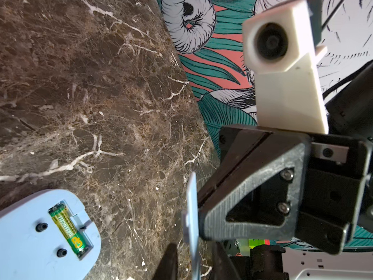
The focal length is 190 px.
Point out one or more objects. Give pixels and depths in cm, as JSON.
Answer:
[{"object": "battery", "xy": [69, 229], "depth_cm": 18.9}, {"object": "cover", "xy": [193, 214], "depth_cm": 8.3}]

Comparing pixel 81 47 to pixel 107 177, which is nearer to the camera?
pixel 107 177

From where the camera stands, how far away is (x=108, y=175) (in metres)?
0.284

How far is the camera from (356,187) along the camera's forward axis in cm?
11.0

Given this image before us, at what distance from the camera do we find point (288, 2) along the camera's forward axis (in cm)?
10.4

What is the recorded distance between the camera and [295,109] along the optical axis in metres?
0.129

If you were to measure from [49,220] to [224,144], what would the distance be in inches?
6.87

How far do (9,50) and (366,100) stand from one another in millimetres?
366

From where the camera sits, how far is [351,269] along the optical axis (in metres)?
0.310

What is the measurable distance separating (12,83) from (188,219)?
0.846ft

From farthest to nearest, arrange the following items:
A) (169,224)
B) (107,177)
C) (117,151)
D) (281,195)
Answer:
(169,224) > (117,151) > (107,177) > (281,195)

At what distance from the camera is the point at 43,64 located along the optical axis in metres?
0.255

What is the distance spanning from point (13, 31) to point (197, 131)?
419mm

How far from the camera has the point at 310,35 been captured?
4.17 inches

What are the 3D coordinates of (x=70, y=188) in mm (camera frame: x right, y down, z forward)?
(-144, 56, 237)

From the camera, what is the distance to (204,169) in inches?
20.94

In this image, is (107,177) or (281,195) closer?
(281,195)

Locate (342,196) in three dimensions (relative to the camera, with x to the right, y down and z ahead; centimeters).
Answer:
(9.9, 3.4, 11.4)
